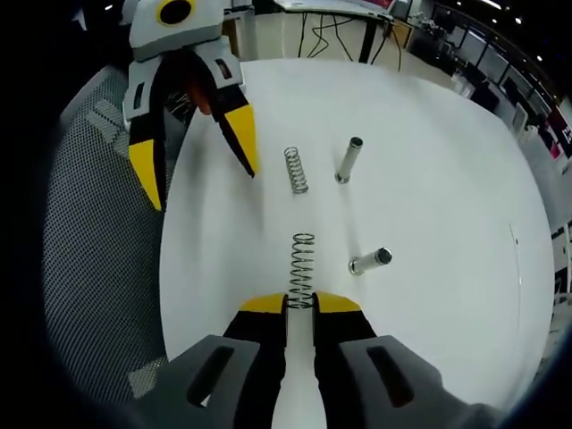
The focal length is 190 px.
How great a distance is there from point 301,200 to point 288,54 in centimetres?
252.6

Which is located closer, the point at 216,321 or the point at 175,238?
the point at 216,321

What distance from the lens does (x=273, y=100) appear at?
10.28 inches

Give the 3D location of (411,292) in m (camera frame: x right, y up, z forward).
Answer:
(0.121, -0.082, 0.155)

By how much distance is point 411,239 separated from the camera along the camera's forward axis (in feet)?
0.581

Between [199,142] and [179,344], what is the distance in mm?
248

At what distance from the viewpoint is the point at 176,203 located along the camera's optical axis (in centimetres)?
19.0

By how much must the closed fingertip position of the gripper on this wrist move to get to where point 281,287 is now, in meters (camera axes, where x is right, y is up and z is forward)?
(-0.014, -0.004, 0.033)

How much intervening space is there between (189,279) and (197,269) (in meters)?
0.014

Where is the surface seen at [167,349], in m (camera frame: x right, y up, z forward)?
(-0.130, -0.142, 0.124)

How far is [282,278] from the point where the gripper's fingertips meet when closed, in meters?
0.039

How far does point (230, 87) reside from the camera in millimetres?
110

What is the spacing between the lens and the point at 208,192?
195 mm

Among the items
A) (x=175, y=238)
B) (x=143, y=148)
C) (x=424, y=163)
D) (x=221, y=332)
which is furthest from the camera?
(x=424, y=163)

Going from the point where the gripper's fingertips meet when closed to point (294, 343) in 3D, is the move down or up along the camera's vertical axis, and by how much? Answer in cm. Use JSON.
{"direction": "down", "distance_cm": 5.3}

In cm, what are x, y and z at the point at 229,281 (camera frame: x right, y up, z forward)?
(-5.9, -6.4, 15.9)

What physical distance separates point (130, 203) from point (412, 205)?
0.332m

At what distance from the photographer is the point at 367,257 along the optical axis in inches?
5.20

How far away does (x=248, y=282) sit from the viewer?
0.523ft

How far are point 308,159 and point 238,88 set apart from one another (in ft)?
0.394

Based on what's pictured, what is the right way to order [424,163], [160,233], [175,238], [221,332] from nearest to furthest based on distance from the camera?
[221,332] → [175,238] → [160,233] → [424,163]

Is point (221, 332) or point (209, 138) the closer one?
point (221, 332)

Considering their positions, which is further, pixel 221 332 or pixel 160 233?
pixel 160 233

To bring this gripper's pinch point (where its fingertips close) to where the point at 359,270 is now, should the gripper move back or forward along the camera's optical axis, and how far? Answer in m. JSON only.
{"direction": "forward", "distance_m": 0.029}

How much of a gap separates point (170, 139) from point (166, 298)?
0.699 ft

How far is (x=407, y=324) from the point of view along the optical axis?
5.56 inches

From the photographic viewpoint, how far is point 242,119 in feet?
0.373
